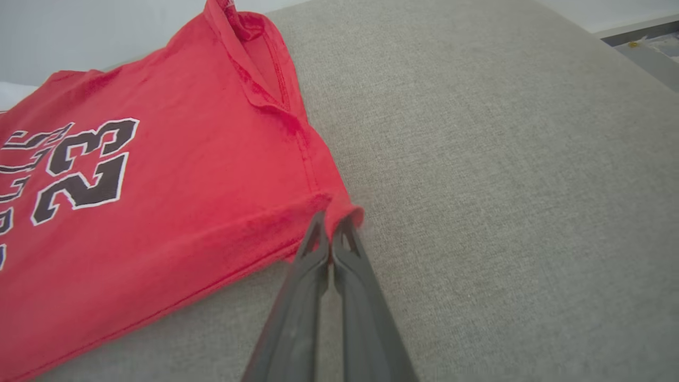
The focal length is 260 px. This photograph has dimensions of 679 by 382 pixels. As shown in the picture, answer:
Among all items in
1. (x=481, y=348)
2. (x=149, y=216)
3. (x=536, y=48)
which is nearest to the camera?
(x=481, y=348)

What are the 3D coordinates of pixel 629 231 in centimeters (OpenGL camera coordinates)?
(15.2, -1.1, -13.0)

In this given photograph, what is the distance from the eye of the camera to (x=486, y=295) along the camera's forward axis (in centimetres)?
12.7

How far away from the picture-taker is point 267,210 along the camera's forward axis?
0.490ft

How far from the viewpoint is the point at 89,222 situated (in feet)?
0.567

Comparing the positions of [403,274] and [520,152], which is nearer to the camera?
[403,274]

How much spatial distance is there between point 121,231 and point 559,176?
0.890ft

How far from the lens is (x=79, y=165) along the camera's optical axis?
205 millimetres

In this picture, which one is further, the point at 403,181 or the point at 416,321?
the point at 403,181

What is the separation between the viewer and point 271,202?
0.159 m

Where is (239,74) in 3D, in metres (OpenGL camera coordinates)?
(-0.091, 0.122, -0.231)

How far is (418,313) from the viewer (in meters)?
0.128

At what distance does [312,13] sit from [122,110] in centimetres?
22.6

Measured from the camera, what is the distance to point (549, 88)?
18.2cm

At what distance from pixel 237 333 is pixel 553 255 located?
16.8 cm

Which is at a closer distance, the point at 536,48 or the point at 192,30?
the point at 536,48

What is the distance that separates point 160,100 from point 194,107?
1.72 inches

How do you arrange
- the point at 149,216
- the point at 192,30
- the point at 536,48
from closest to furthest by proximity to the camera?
the point at 149,216 → the point at 536,48 → the point at 192,30

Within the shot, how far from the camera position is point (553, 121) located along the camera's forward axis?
0.546 ft

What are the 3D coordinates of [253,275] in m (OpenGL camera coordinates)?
(-0.050, -0.037, -0.149)

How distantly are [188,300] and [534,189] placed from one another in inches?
8.01

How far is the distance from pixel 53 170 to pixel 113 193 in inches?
3.34

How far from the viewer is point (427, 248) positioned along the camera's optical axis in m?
0.141
